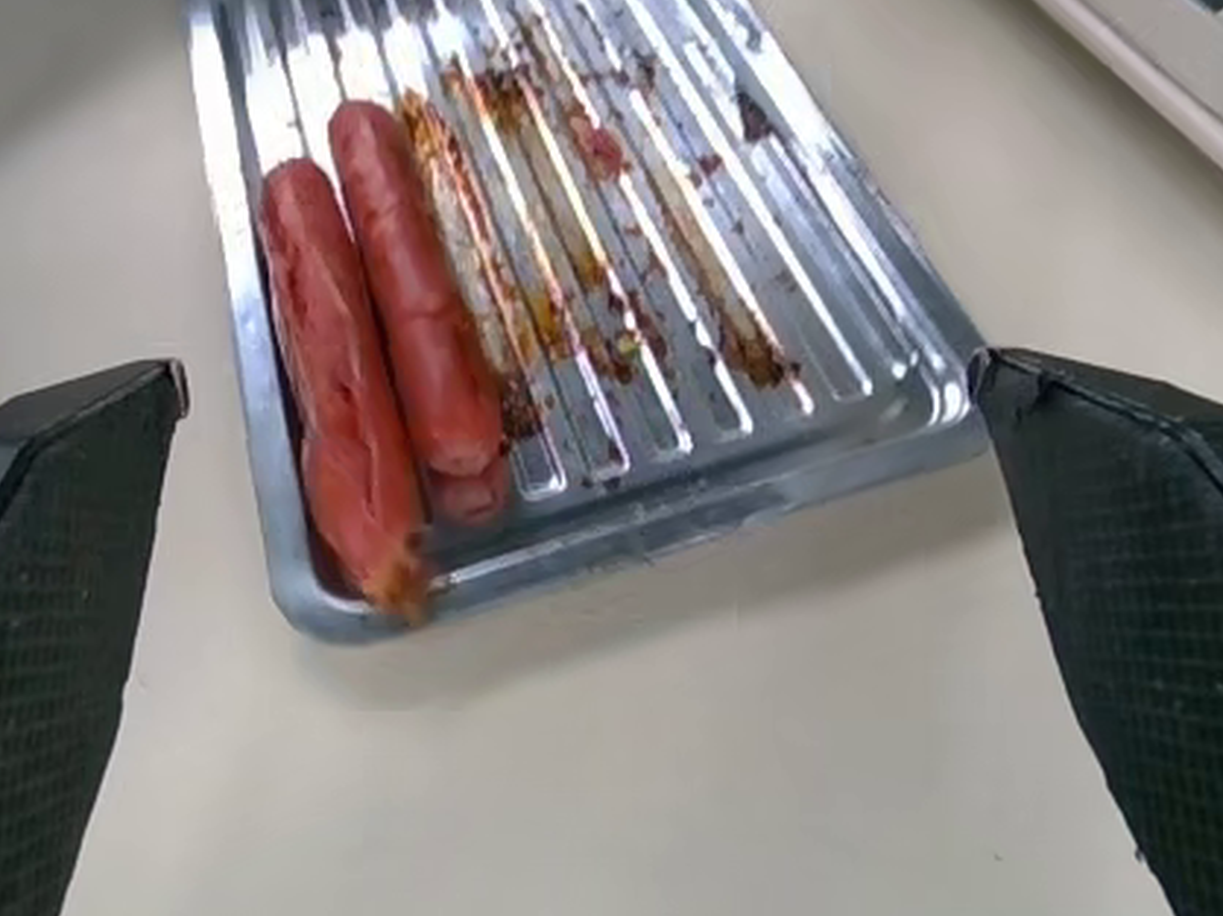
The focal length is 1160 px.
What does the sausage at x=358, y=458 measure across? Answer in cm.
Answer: 1.8 cm.
